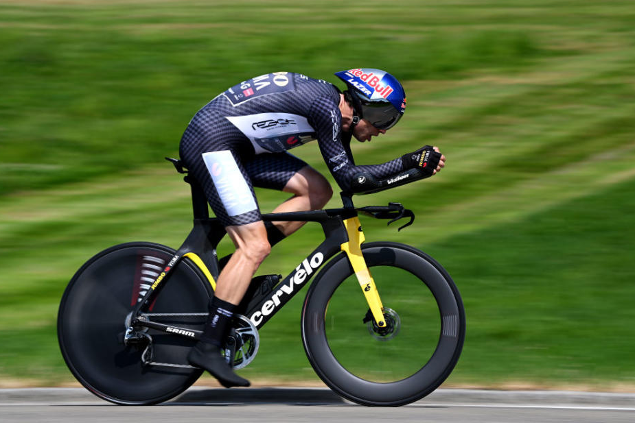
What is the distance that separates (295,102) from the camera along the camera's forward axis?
36.4 ft

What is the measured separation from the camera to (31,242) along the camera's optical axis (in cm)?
2154

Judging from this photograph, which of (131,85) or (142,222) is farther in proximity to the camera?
(131,85)

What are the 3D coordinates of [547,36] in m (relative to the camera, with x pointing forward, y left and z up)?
(38.14, -4.49, 3.41)

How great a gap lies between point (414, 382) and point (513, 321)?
4.14 metres

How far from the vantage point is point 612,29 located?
3848 centimetres

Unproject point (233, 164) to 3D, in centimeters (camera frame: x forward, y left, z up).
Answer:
(1124, 48, 27)

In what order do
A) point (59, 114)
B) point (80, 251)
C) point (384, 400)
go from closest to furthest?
point (384, 400), point (80, 251), point (59, 114)

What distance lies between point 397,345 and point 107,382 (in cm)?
179

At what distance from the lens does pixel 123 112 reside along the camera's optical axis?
32004mm

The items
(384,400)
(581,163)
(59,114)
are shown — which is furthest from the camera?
(59,114)

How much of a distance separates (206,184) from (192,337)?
919 mm

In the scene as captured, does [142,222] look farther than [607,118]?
No

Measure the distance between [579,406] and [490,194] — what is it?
11.7 metres

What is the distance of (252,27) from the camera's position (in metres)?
40.3

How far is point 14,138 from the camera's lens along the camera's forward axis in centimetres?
2991

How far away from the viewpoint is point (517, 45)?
3658 centimetres

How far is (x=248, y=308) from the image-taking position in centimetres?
1149

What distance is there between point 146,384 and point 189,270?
28.6 inches

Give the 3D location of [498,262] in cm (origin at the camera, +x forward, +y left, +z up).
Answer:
(1787, -166, -47)

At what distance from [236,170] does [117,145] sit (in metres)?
18.5

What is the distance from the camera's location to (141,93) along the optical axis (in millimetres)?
33535

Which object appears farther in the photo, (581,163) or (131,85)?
(131,85)
